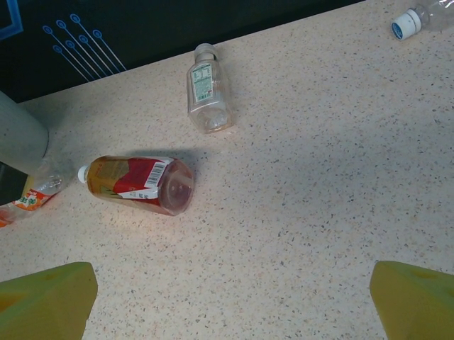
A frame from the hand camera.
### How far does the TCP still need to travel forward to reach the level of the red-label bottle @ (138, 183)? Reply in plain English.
Still 22.7 centimetres.

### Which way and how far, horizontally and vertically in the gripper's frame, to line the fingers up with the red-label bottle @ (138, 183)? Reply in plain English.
Shift 11.1 centimetres left and 8.7 centimetres down.

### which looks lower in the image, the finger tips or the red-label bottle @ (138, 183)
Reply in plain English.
In the image, the finger tips appear lower than the red-label bottle @ (138, 183).

